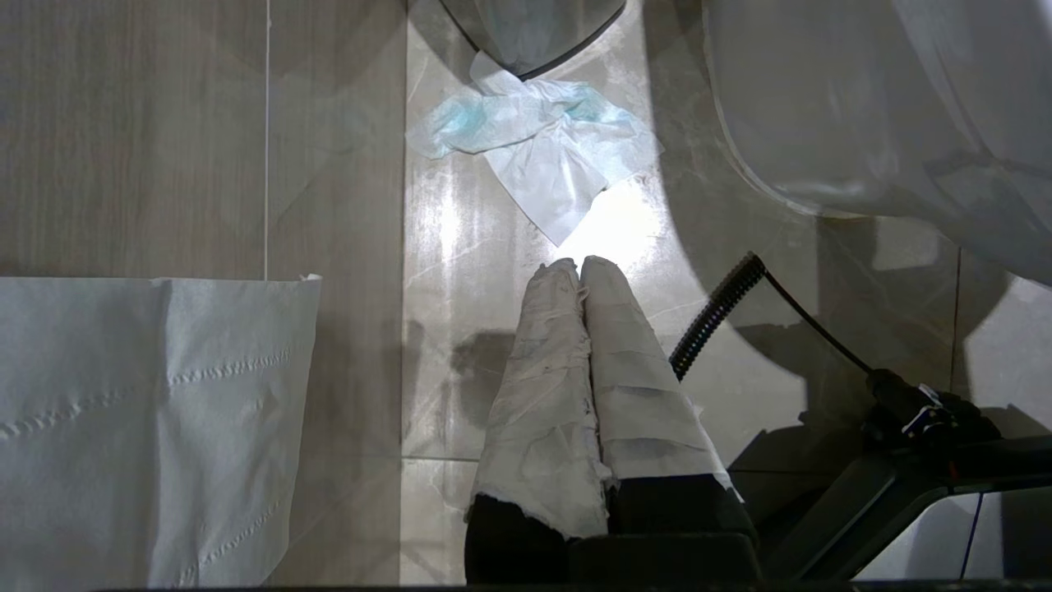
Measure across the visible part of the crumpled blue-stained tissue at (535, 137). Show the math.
Physical size ≈ 13.9 cm
Edges: (503, 187), (572, 82)
Size in pixels = √((572 − 503)² + (187 − 82)²) = 126 px
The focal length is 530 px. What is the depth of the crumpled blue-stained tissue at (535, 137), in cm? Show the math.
Depth = focal length × physical size ÷ size in pixels = 530 × 13.9 ÷ 126 = 58.5 cm
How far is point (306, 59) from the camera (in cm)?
37.1
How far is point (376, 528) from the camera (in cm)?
54.4
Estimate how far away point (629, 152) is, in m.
0.591
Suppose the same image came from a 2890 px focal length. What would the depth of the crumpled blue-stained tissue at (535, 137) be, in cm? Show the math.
Depth = focal length × physical size ÷ size in pixels = 2890 × 13.9 ÷ 126 = 318.8 cm
